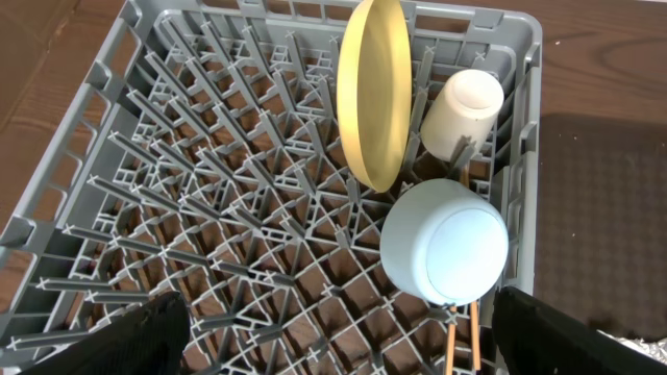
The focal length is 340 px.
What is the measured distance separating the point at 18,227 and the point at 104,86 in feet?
0.602

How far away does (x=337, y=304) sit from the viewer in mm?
368

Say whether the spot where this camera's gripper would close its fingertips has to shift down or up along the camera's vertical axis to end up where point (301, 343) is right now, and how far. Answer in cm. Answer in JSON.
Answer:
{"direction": "down", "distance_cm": 13.2}

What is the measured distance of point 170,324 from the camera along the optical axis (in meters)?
0.086

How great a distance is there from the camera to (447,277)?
0.932ft

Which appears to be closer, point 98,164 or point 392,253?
point 392,253

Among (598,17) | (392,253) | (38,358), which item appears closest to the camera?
(392,253)

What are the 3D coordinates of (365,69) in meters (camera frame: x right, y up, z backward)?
(0.029, 0.120, -0.342)

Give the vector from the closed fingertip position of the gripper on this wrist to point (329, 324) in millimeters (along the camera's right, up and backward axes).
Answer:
(-6, -113, -268)

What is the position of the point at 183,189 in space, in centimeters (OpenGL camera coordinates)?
(-19.4, -0.2, -43.0)

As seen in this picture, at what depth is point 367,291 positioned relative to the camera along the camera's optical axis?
37.0 cm

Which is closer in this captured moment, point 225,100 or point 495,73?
point 495,73

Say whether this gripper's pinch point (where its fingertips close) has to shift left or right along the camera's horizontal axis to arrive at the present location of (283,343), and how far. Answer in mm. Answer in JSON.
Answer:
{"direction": "left", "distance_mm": 54}

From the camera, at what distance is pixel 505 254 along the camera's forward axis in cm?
29.6

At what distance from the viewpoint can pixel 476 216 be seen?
282mm

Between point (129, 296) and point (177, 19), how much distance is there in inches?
14.71

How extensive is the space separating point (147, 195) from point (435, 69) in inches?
15.25

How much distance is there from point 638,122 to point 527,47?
185 millimetres

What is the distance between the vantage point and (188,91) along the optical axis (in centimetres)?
46.5

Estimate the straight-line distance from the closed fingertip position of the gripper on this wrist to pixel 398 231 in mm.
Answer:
206

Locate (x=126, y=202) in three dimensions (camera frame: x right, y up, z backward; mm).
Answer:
(-266, -19, -427)

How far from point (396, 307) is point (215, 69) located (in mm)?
405

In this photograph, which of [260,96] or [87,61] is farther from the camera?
[87,61]

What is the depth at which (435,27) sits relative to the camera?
419 mm

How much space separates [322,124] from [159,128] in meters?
0.227

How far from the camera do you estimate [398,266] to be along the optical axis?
0.961 ft

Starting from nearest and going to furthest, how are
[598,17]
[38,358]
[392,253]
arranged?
[392,253], [38,358], [598,17]
